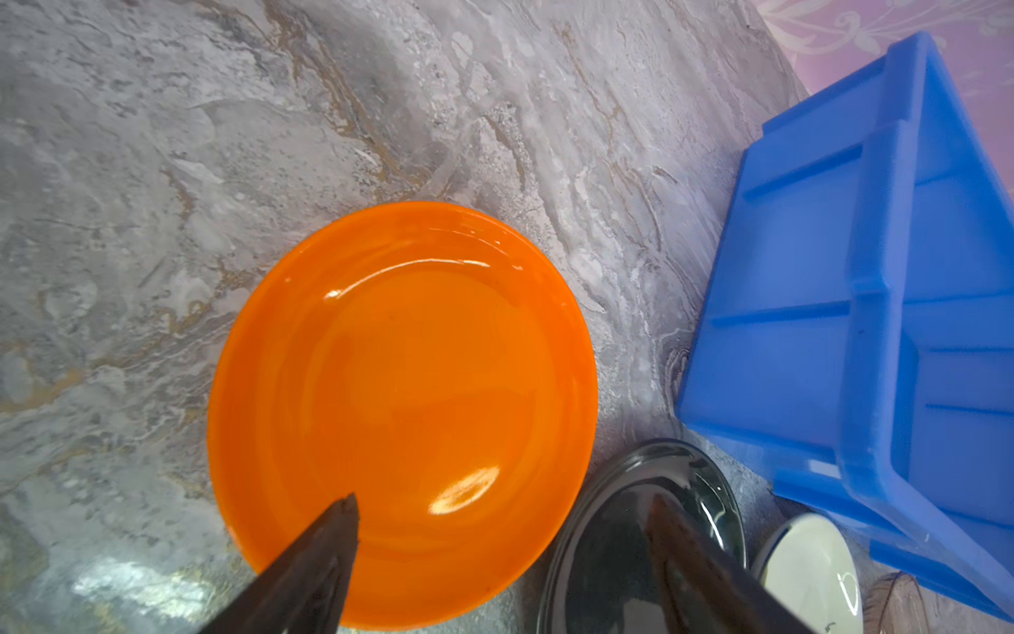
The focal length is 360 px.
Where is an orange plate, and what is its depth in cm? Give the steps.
Position in the image: (402, 383)
Opposite edges: (241, 310), (567, 514)
Size in the image = √((567 − 241)² + (514 − 310)²) = 385 px
True size ≈ 14.8 cm
Depth = focal length × true size ÷ size in the image = 360 × 14.8 ÷ 385 = 13.8 cm
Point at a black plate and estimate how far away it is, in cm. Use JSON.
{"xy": [603, 550], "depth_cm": 17.7}
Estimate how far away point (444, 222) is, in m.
0.15
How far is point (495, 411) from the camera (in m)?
0.16
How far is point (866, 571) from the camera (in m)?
0.32
